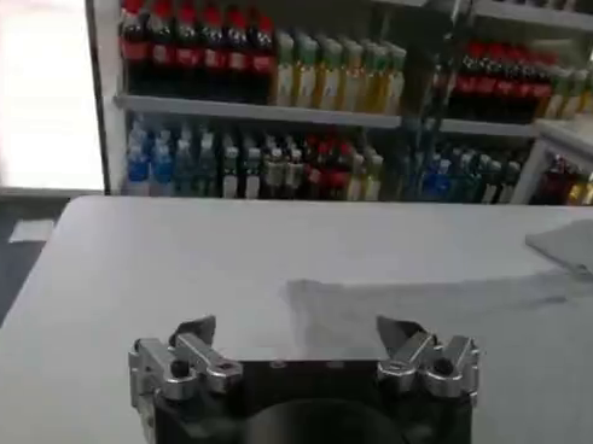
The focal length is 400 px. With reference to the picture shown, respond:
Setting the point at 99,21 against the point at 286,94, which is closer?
the point at 99,21

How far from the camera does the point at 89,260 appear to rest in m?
0.37

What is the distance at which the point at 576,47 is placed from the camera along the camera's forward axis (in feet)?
5.78

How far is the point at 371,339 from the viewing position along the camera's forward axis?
33.3 cm

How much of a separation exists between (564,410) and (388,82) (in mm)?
1139

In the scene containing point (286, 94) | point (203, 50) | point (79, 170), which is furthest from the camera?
point (79, 170)

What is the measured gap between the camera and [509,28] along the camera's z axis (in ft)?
5.33

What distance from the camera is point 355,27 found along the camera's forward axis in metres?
1.51

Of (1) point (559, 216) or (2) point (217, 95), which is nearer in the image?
(1) point (559, 216)

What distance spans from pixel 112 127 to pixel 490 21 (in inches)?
56.92

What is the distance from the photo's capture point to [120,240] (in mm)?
401

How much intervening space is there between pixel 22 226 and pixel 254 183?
3.586 ft

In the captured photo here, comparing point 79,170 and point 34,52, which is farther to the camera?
point 79,170

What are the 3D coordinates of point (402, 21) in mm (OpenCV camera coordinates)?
(399, -759, 1530)

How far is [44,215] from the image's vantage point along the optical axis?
1716mm

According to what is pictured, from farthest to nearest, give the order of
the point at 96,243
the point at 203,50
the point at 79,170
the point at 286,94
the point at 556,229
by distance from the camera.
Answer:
the point at 79,170 > the point at 286,94 > the point at 203,50 > the point at 556,229 > the point at 96,243

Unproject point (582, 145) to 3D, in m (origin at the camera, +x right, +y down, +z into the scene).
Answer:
(0.787, -0.211, 1.136)

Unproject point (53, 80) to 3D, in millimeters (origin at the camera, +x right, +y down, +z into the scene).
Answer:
(-996, -581, 1578)

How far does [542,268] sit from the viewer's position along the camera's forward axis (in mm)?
480

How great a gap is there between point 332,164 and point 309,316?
1.05 meters

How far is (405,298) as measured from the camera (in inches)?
15.32

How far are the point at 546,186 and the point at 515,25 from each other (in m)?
0.65

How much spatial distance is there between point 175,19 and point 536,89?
47.77 inches
